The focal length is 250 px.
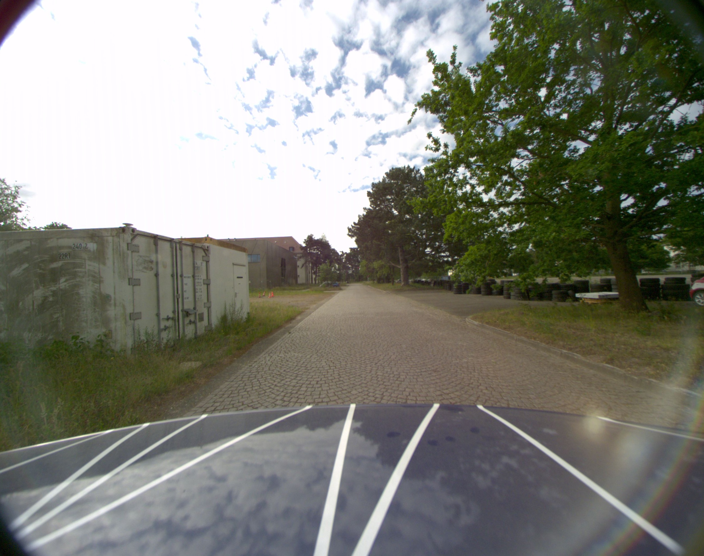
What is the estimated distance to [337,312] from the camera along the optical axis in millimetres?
12717

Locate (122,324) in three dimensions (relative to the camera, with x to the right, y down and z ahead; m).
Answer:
(-4.12, 0.78, 4.42)

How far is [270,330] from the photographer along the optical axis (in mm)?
7882

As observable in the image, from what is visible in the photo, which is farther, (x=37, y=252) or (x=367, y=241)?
(x=367, y=241)

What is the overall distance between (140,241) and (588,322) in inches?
428

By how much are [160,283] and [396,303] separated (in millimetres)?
13692

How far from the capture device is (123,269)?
4.42m

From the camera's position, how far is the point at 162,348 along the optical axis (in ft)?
17.0

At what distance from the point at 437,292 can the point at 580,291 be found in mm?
12647

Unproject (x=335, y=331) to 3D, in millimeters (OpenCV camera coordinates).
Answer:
(-576, 1627, 7960)

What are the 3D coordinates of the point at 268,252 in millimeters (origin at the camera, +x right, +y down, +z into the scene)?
(-17165, -5665, 50156)

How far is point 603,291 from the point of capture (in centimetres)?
1255

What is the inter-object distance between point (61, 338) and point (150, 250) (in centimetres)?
206

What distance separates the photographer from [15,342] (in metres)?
4.44

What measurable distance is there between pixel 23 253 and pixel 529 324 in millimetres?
11556

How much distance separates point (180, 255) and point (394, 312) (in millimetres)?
9115

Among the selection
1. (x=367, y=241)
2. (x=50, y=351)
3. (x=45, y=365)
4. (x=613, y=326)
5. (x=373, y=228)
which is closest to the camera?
(x=45, y=365)

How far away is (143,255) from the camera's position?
16.0 ft

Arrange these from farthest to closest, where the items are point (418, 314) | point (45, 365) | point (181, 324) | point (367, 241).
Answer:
point (367, 241) → point (418, 314) → point (181, 324) → point (45, 365)

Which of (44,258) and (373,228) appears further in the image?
(373,228)

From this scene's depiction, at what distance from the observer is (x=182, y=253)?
19.5 ft

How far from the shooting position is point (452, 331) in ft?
25.8

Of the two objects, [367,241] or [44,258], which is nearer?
[44,258]
